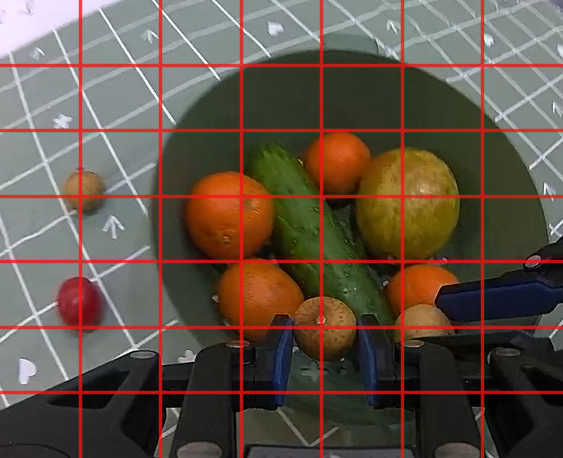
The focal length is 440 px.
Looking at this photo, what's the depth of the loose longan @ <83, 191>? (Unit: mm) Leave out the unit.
246
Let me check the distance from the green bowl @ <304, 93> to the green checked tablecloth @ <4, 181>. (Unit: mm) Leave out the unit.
215
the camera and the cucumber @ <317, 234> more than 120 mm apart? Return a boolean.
true
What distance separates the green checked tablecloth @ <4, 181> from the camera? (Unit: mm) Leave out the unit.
265
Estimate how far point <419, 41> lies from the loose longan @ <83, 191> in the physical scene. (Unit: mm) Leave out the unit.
299
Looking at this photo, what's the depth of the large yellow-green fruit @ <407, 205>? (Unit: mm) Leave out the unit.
215
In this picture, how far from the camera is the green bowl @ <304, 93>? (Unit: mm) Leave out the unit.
243
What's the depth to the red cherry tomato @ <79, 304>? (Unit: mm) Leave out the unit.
219
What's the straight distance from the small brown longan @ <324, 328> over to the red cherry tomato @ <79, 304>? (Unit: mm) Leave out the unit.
142
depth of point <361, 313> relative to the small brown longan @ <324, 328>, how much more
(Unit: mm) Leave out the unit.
59
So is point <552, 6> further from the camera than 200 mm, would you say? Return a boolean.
true
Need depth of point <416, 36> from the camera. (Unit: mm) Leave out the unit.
353
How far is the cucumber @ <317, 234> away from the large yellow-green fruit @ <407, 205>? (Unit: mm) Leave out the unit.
48
